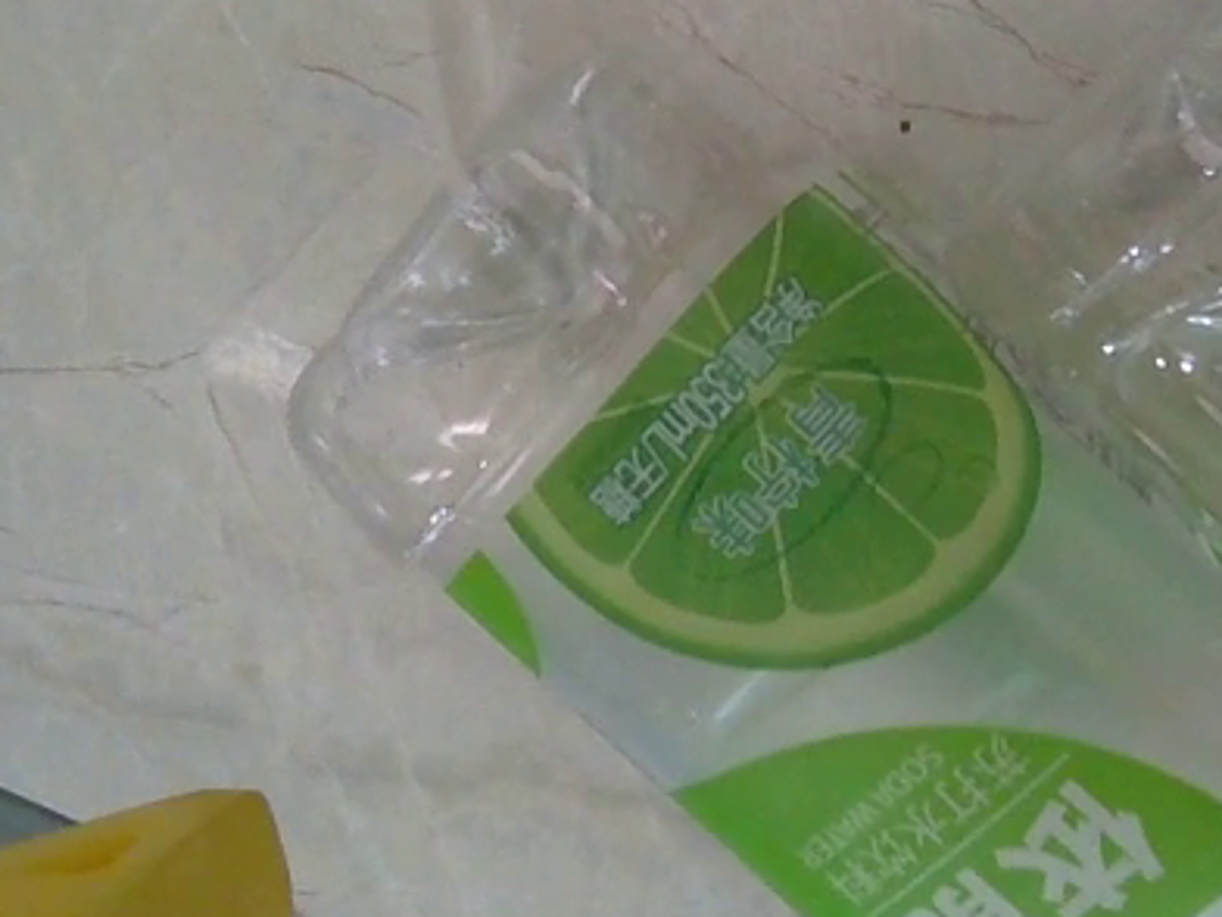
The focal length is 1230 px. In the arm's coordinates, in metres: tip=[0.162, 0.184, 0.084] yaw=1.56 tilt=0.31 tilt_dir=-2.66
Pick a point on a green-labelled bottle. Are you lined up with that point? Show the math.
Green-labelled bottle: pixel (818, 541)
Spot straight below the gripper: (823, 736)
Error right in the picture ≈ 0.000 m
Error up in the picture ≈ 0.018 m
Picture right, in the arm's axes = (cos(yaw), sin(yaw)) = (cos(1.56), sin(1.56)) = (0.011, 1.000)
Picture up, in the arm's axes = (-sin(yaw), cos(yaw)) = (-1.000, 0.011)
Move = error right × picture right + error up × picture up = 0.000 × (0.011, 1.000) + 0.018 × (-1.000, 0.011) = (-0.018, 0.000) m
Goal = tip + move = (0.162, 0.184) + (-0.018, 0.000) = (0.144, 0.184) m
Length of the move = √((-0.018)² + 0.000²) = 0.018 m
Lined up (within 0.02 m)? 0.018 < 0.02, so yes
